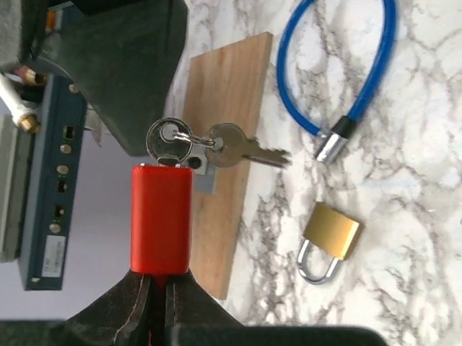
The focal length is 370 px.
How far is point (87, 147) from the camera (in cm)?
73.8
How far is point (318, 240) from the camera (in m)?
0.464
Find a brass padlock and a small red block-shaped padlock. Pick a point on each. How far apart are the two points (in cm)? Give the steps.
Brass padlock: at (330, 230), depth ≈ 45.1 cm
Small red block-shaped padlock: at (161, 188), depth ≈ 10.1 cm
Offset in the image plane ≈ 19.3 cm
Depth offset = 45.1 − 10.1 = 35.0 cm
Distance = √(offset in the image plane² + depth offset²) = √(19.3² + 35.0²) = 40.0 cm
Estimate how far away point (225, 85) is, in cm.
66.2
